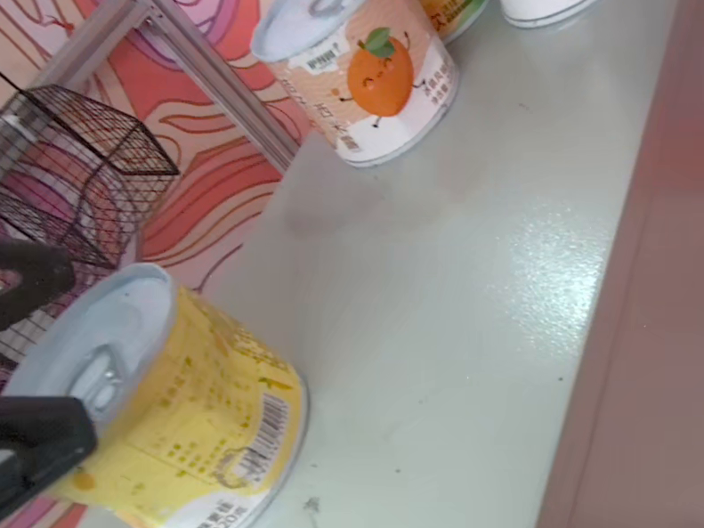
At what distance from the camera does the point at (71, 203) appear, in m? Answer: around 0.805 metres
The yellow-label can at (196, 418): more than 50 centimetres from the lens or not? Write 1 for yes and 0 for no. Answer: 0
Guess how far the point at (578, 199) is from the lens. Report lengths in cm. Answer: around 20.4 centimetres
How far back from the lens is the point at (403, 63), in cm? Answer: around 28.1 centimetres
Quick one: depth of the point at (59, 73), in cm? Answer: around 80.1 centimetres
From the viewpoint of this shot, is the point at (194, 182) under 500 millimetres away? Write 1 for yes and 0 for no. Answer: 0
